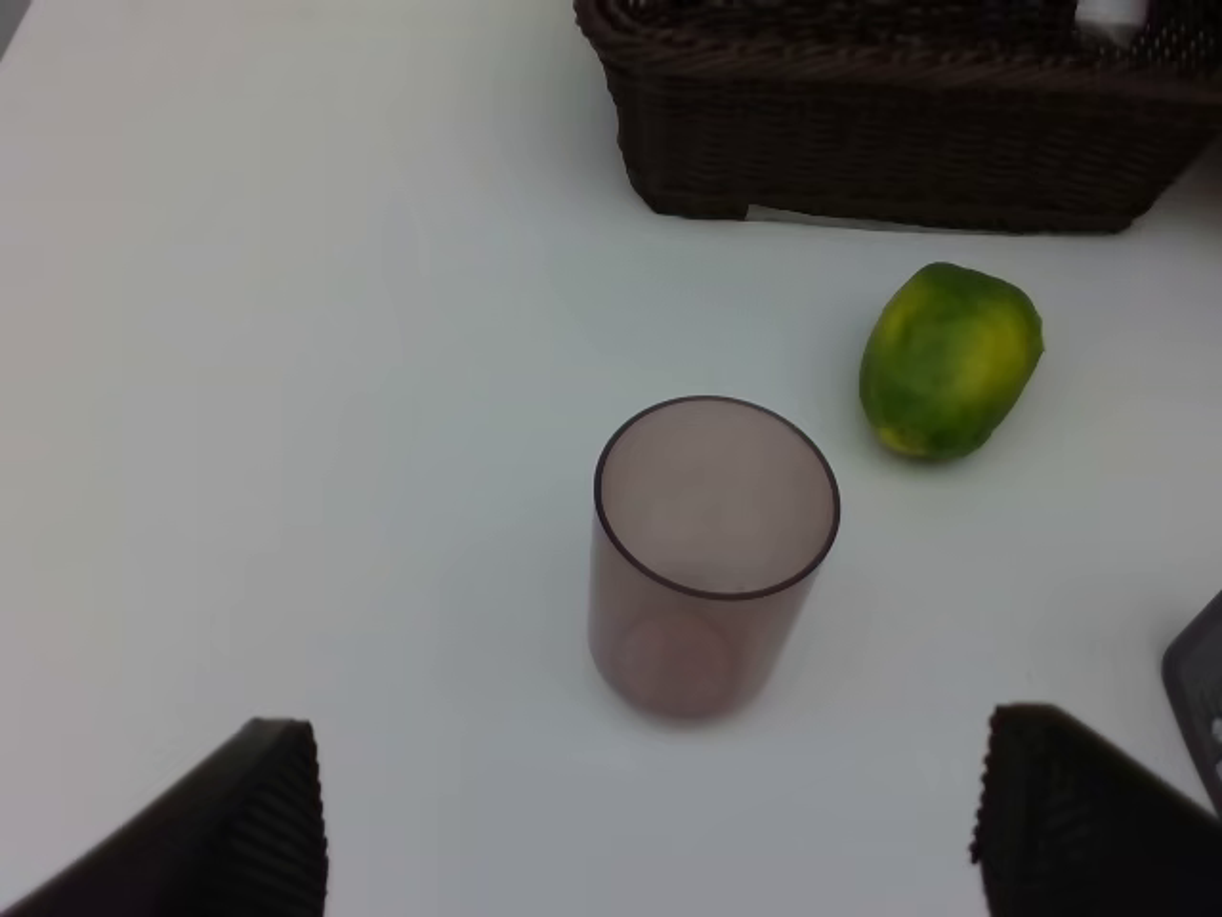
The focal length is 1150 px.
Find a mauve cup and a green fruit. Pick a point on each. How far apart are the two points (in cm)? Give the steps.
Mauve cup: pixel (715, 495), depth ≈ 37.0 cm
Green fruit: pixel (957, 342), depth ≈ 42.9 cm
Difference across the image ≈ 10.9 cm
Depth difference = 42.9 - 37.0 = 5.9 cm
Straight-line distance = √(difference across the image² + depth difference²) = √(10.9² + 5.9²) = 12.4 cm
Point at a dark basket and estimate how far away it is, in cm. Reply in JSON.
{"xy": [930, 113], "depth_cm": 47.6}
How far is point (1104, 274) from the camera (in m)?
0.539
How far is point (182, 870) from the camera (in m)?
0.089
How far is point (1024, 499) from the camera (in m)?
0.460
